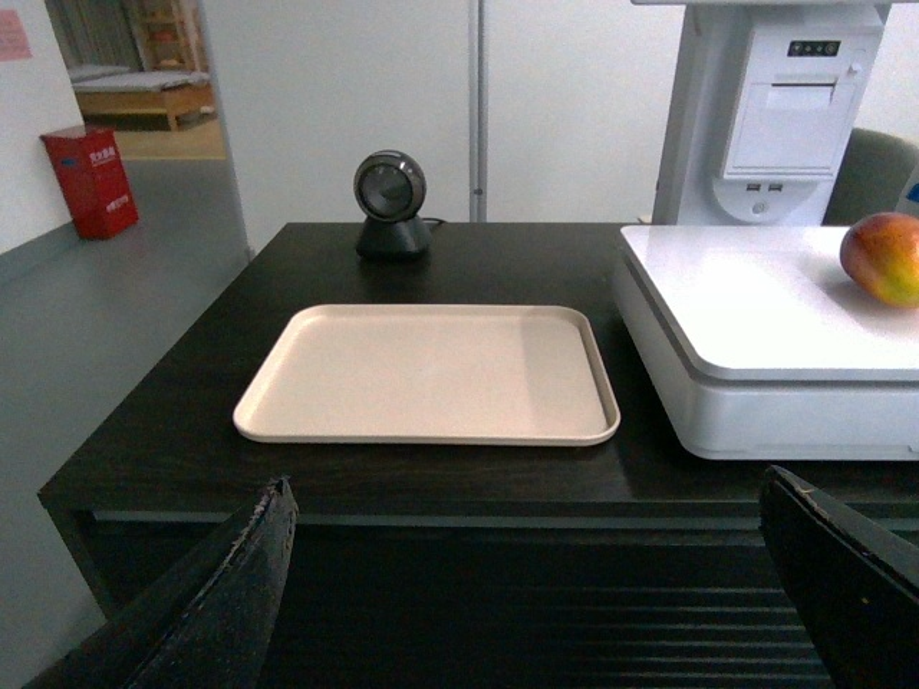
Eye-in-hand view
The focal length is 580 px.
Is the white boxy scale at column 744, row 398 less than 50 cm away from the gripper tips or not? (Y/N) Y
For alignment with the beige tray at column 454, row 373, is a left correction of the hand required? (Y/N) Y
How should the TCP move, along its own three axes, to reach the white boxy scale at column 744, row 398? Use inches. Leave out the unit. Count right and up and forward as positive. [6.6, -5.6, 9.1]
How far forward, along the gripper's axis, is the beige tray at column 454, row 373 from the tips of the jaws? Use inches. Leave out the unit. 14.3
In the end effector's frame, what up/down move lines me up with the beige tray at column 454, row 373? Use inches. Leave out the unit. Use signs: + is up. -8.1
